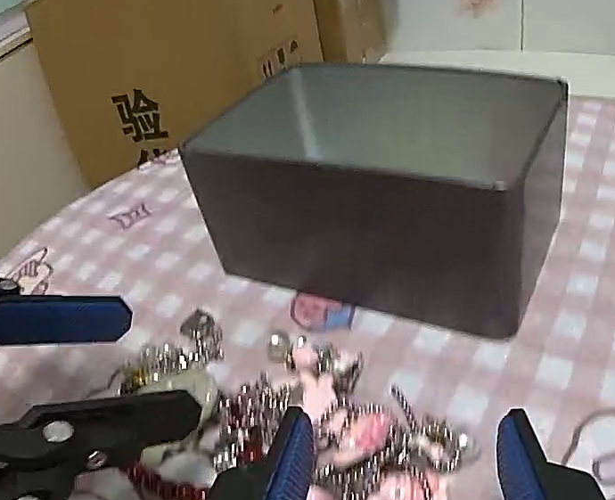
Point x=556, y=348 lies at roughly 18 cm from the camera.
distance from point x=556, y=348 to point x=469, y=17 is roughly 132 cm
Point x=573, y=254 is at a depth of 22 cm.
